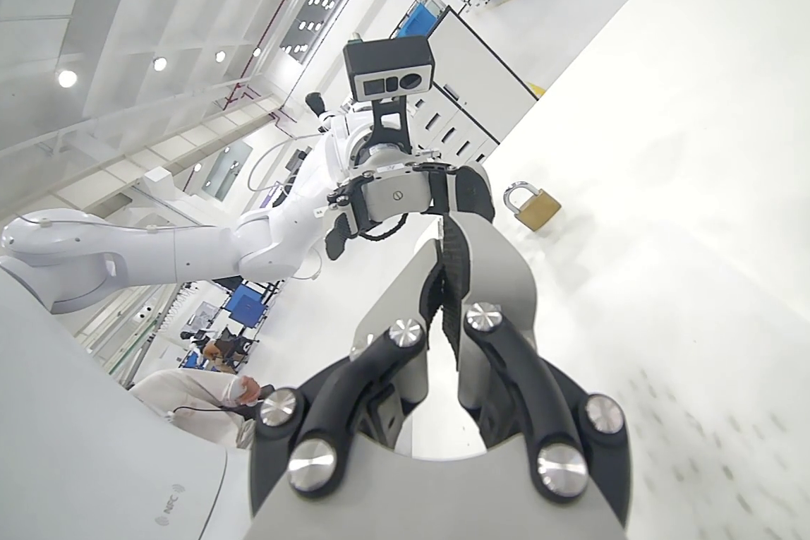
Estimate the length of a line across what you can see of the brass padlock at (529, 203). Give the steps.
Real span ≈ 4.2 cm
Edges: (517, 219), (541, 189)
Span in pixels = √((541 - 517)² + (219 - 189)²) = 38 px
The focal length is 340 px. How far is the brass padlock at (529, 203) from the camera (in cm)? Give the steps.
Distance = focal length × real span / span in pixels = 340 × 4.2 / 38 = 37.6 cm
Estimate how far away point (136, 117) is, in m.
4.172
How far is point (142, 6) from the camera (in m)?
3.309
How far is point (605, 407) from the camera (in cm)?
7.1
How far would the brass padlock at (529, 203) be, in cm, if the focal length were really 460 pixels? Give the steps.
Distance = focal length × real span / span in pixels = 460 × 4.2 / 38 = 50.8 cm
